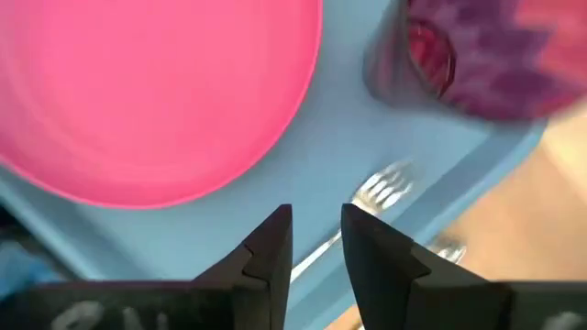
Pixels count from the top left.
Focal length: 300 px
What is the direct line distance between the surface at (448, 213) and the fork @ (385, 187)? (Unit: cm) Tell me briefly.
I get 4.8 cm.

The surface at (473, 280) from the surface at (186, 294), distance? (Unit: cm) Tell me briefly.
5.4 cm

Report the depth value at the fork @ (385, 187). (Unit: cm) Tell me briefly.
23.1 cm, roughly.

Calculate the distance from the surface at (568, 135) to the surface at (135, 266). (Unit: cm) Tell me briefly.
Around 35.5 cm.

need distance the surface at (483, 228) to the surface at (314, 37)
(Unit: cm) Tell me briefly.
Close to 20.1 cm.

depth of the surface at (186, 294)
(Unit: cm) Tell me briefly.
Around 3.4 cm.

